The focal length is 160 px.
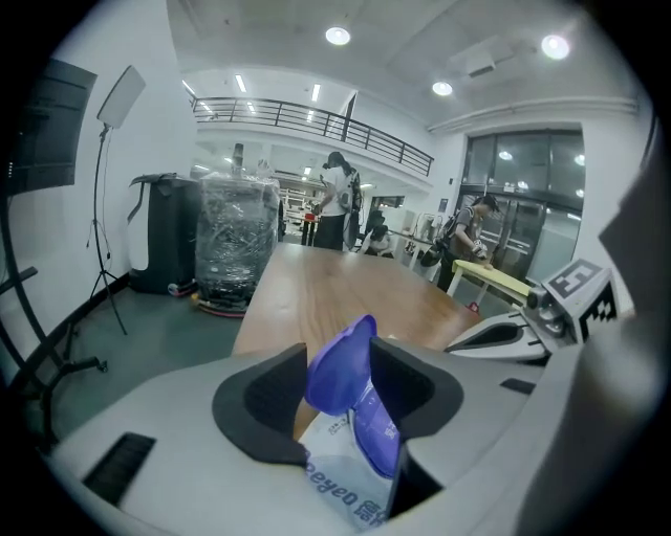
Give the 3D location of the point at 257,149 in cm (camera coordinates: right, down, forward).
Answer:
(-207.9, -308.4, 333.0)

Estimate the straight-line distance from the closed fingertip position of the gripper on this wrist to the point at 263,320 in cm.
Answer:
16.7

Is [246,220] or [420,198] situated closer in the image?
[246,220]

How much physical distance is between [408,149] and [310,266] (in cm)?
588.2

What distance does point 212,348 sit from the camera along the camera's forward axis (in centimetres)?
79.3

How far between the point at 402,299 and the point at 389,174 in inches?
197.06

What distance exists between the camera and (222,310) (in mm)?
1050

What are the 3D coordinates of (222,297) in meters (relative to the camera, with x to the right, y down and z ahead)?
(-0.897, 0.250, 1.078)

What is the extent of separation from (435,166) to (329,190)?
535.2cm

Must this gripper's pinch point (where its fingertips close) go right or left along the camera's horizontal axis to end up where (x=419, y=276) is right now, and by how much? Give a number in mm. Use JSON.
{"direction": "right", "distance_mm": 337}

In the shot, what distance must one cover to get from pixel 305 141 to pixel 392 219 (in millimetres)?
3972

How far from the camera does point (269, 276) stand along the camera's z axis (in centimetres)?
35.5

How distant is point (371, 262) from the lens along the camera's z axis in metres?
0.667

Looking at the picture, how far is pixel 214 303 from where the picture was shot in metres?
1.043

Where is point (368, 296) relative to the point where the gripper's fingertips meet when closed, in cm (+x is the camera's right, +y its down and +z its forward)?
(6.8, 2.0, 26.0)

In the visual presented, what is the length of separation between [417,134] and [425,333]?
21.462ft

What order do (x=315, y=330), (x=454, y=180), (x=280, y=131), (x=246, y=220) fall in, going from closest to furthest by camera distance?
(x=315, y=330) → (x=246, y=220) → (x=280, y=131) → (x=454, y=180)

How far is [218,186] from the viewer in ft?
2.483

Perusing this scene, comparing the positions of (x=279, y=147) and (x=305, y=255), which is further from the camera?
(x=279, y=147)

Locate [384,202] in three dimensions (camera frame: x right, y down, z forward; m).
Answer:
(1.940, -2.612, 6.053)

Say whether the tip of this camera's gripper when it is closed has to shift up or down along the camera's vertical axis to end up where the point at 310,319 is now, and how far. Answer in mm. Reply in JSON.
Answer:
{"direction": "down", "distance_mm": 36}

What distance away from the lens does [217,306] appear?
1043 millimetres

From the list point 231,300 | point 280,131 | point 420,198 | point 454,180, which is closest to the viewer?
point 231,300

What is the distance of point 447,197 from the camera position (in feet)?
13.821

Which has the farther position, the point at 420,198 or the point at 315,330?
the point at 420,198

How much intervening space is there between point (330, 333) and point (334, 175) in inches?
62.28

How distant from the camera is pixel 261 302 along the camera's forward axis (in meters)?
0.262
